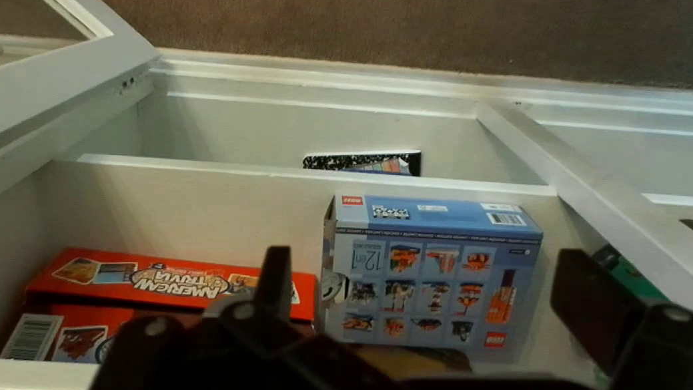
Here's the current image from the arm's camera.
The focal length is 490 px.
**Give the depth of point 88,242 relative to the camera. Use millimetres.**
497 mm

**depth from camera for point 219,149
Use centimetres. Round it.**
76 cm

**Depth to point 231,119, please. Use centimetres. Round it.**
74 cm

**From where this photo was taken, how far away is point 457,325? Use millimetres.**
479 mm

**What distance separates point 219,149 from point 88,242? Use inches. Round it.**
12 in

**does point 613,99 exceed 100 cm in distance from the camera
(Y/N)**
N

